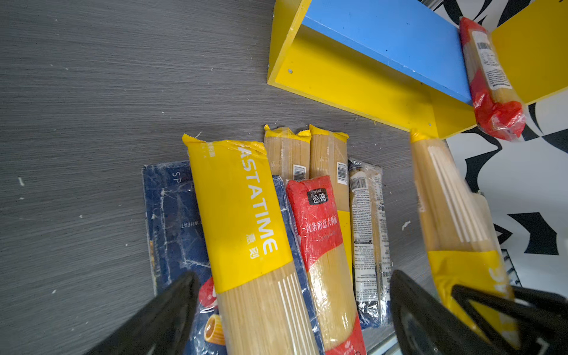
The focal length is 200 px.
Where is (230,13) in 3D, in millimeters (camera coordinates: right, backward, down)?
(-123, -398, -293)

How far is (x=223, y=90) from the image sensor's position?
34.8 cm

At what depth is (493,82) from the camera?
369 mm

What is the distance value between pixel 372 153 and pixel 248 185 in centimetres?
33.5

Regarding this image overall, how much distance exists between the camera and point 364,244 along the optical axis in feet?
1.146

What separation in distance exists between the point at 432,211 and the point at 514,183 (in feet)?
1.626

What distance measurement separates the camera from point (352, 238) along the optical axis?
35.3 cm

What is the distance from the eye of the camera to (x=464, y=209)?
0.761ft

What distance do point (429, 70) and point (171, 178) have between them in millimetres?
457

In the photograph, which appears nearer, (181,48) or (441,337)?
(441,337)

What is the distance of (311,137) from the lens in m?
0.376

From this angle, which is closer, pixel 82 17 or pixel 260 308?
pixel 260 308

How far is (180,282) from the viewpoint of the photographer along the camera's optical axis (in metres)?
0.085

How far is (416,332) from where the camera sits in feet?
0.248

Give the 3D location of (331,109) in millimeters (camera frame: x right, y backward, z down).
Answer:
(89, -439, -124)

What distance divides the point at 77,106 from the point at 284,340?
0.361m

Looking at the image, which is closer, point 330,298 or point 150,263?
point 150,263
